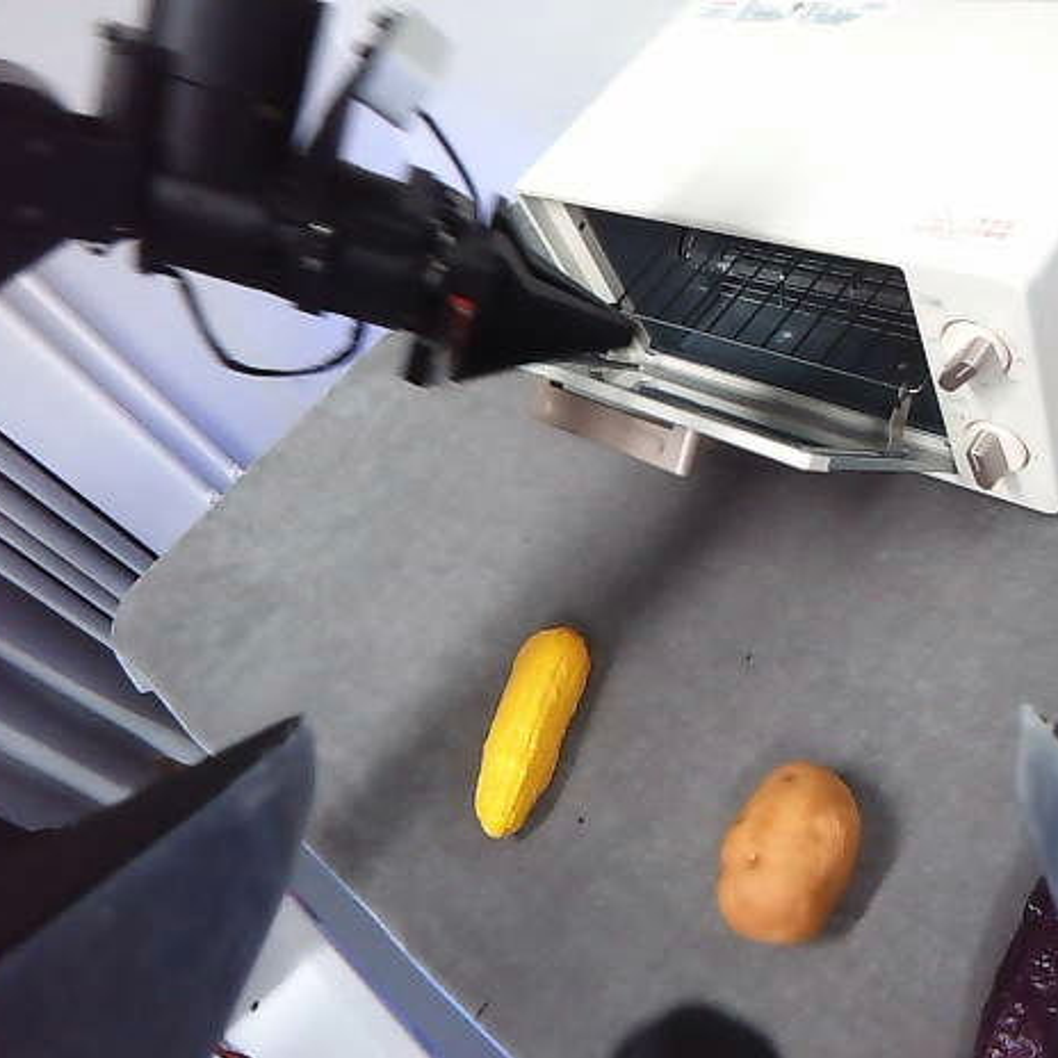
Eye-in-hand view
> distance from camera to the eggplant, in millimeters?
439 mm
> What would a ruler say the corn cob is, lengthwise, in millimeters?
133 mm
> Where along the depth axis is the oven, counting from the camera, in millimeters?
494 mm
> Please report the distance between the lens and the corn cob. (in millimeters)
610 mm
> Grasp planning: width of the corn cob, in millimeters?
47 mm
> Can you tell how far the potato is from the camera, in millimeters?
493 mm
